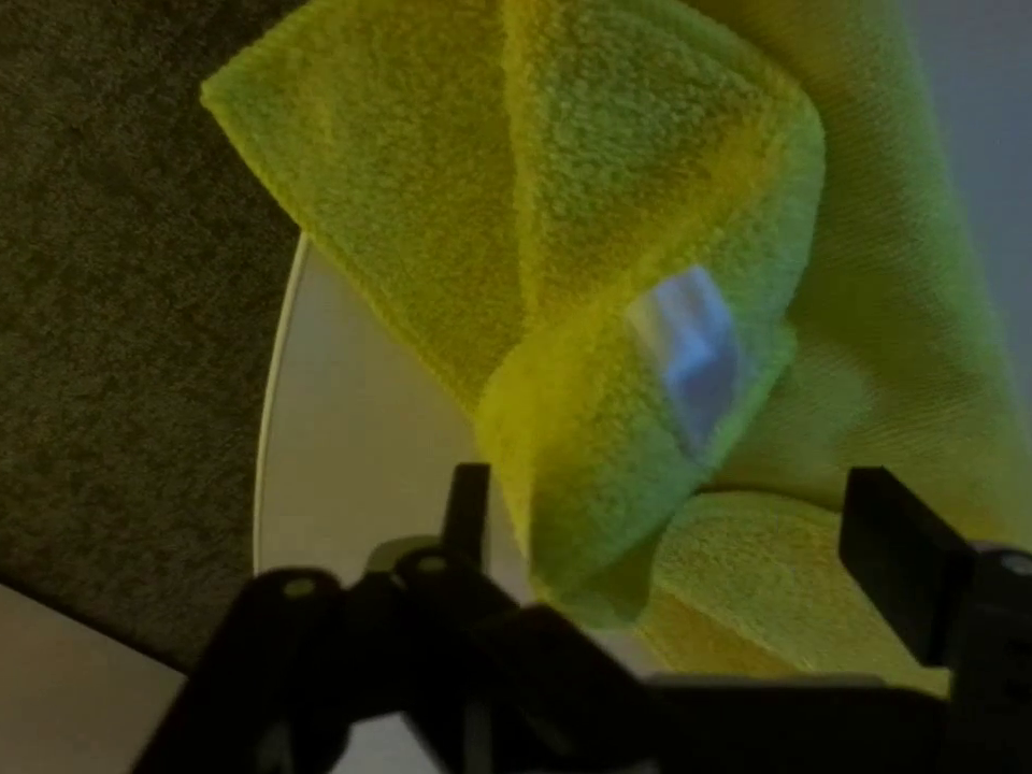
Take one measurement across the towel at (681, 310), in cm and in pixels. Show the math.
Actual size ≈ 12.8 cm
Edge pixels: (479, 448), (938, 136)
Size in pixels = √((938 - 479)² + (448 - 136)²) = 555 px
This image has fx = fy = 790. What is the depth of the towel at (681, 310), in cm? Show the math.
Distance from the camera = focal length · actual size / size in pixels = 790 · 12.8 / 555 = 18.2 cm
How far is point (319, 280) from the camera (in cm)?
20.9
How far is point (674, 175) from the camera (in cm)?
17.1
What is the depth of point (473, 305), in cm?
20.7
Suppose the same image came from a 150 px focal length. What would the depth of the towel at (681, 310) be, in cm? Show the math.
Distance from the camera = focal length · actual size / size in pixels = 150 · 12.8 / 555 = 3.5 cm
